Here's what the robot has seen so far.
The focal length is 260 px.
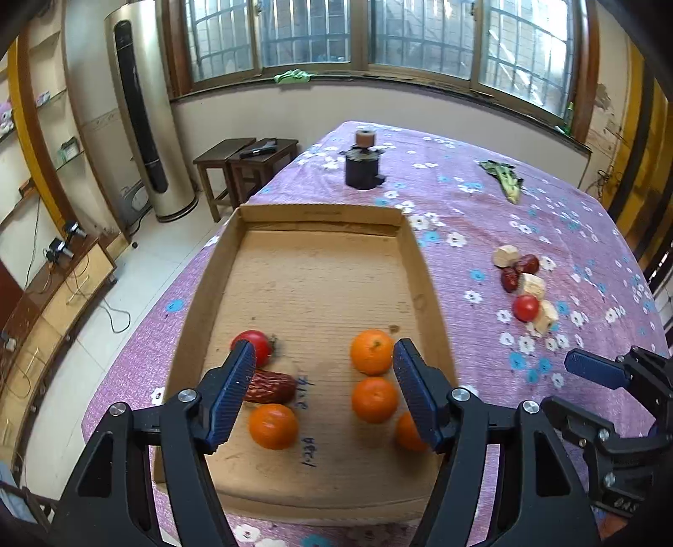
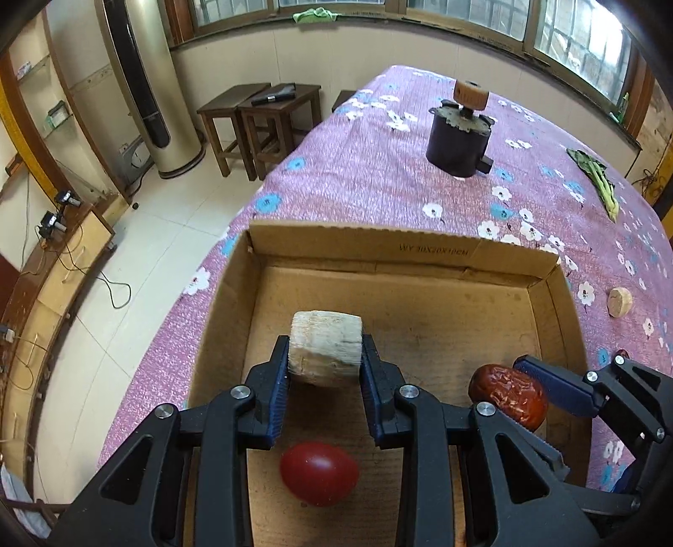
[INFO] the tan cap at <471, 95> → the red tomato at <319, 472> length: 28.0 cm
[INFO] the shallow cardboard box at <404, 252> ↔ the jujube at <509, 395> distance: 9.2 cm
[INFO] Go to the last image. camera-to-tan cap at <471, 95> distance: 16.0 cm
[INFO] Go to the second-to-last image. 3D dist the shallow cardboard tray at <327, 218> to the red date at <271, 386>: 20.6 cm
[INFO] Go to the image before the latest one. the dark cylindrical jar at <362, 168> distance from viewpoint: 38.0 cm
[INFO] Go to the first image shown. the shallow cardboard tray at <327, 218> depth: 30.7 cm
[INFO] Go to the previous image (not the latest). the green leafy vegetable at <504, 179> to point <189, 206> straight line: 197.9 cm
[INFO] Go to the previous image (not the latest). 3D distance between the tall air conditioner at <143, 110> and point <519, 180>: 190.0 cm
